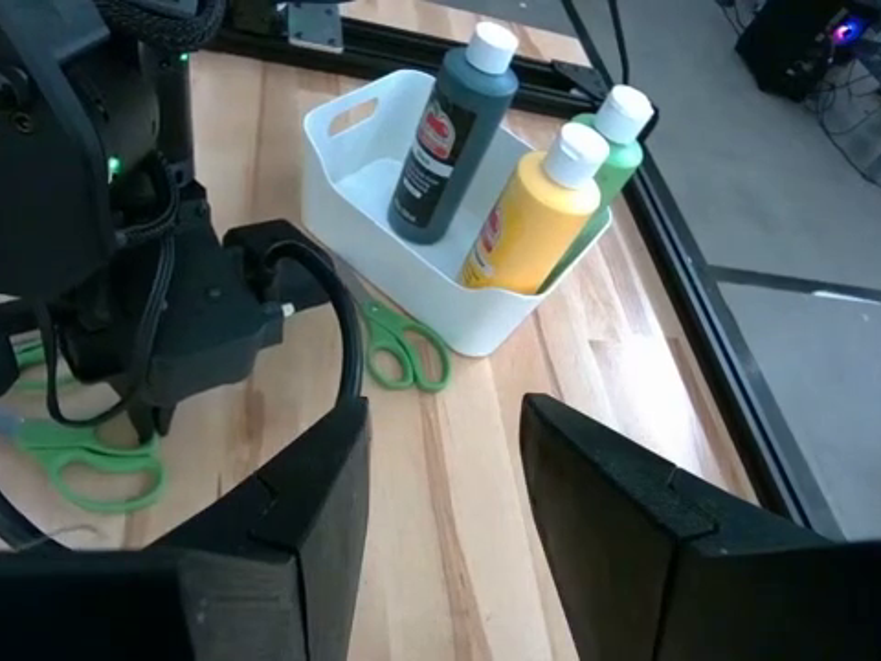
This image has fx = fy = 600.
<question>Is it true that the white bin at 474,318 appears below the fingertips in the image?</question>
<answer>No.</answer>
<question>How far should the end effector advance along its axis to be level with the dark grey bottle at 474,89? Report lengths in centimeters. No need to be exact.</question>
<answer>The dark grey bottle at 474,89 is 29 cm ahead.</answer>
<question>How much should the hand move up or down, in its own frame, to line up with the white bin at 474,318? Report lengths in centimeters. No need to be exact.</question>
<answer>In the tool frame, the vertical correction needed to align with the white bin at 474,318 is 7 cm down.</answer>
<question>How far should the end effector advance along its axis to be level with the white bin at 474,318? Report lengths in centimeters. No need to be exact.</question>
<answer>The white bin at 474,318 is 26 cm ahead.</answer>
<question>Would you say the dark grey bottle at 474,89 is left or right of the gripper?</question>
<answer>I'm going with right.</answer>
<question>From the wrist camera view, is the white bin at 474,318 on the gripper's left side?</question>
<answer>no</answer>
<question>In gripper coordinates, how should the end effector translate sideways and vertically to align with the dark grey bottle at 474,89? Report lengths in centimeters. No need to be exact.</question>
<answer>It's 3 cm to the right and 6 cm up in the gripper's frame.</answer>
